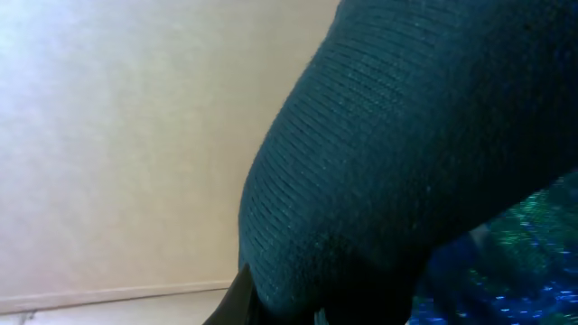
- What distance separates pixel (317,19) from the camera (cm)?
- 31.1 cm
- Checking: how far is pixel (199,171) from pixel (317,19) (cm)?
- 26.3 cm
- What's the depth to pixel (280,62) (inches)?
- 13.3 in
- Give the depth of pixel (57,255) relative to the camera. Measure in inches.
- 20.4 in
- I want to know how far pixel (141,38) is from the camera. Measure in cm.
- 30.0 cm
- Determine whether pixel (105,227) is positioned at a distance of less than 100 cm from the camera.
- yes
